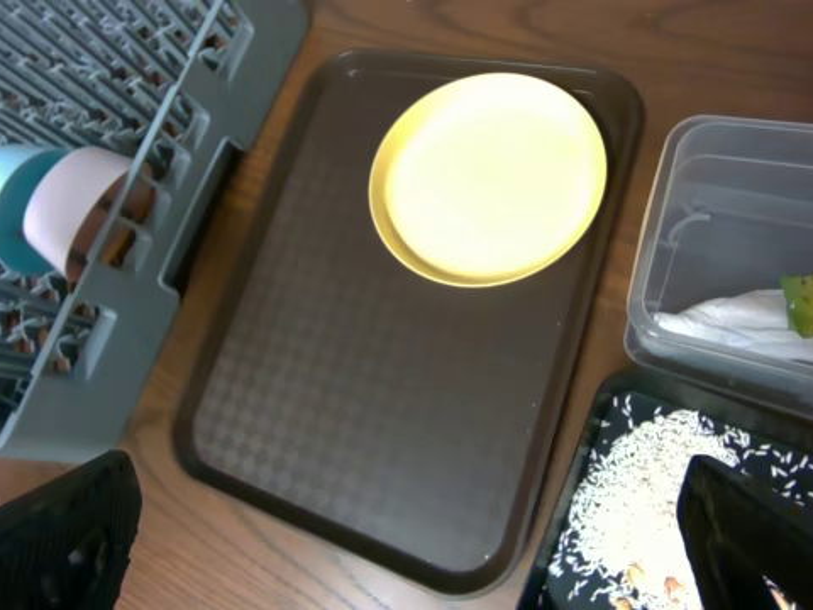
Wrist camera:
**Question:** How far should the hand move laterally to line up with the black tray at [375, 399]? Roughly is fine. Spell it out.
**Answer:** Left by two centimetres

**Question:** How far is it, along the gripper's heading, from the fingertips to the black tray at [375, 399]? Roughly is fine. Spell it out.
**Answer:** Twenty-eight centimetres

